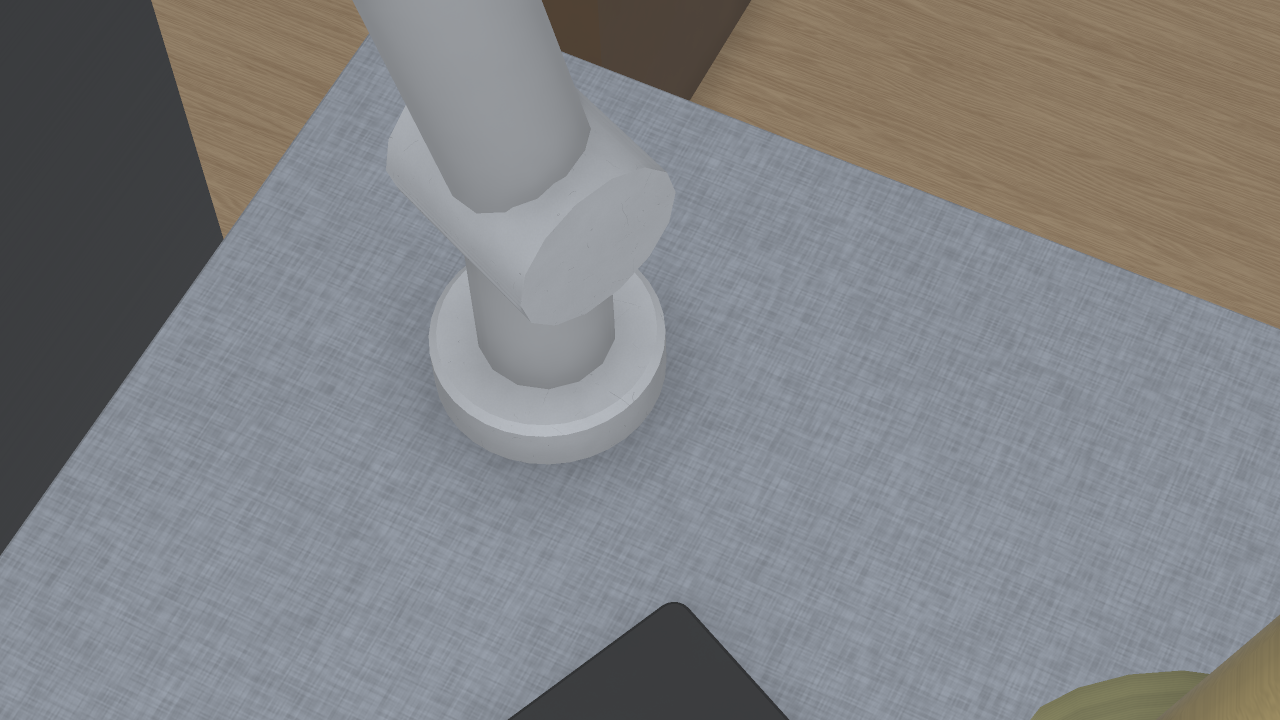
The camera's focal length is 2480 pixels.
Q: Quick one: depth of pixel (x=1179, y=72)?
(A) 521.2 cm
(B) 245.5 cm
A: (B) 245.5 cm
Q: Pixel (x=581, y=358) and pixel (x=641, y=705): distance?
(A) 4.4 cm
(B) 8.6 cm
(C) 2.3 cm
(D) 16.6 cm
A: (D) 16.6 cm
Q: What depth would a depth sensor at the camera report for pixel (x=682, y=212)?
(A) 260.2 cm
(B) 62.5 cm
(C) 30.6 cm
(D) 127.5 cm
A: (D) 127.5 cm
Q: In this image, is pixel (x=601, y=336) over 80 cm away from the camera?
(A) No
(B) Yes
A: (B) Yes
Q: camera to pixel (x=581, y=358) distance pls
(A) 116.9 cm
(B) 70.8 cm
A: (A) 116.9 cm
Q: From the camera, how far is pixel (x=625, y=249)?
(A) 109.3 cm
(B) 73.4 cm
(C) 162.6 cm
A: (A) 109.3 cm
Q: how far behind pixel (x=641, y=705), depth-wise, is pixel (x=177, y=95)?
(A) 409.5 cm
(B) 200.1 cm
(C) 47.8 cm
(D) 97.8 cm
A: (C) 47.8 cm
Q: Pixel (x=177, y=95) from pixel (x=1179, y=72), distance?
(A) 565.0 cm
(B) 260.2 cm
(C) 1226.8 cm
(D) 119.9 cm
A: (D) 119.9 cm
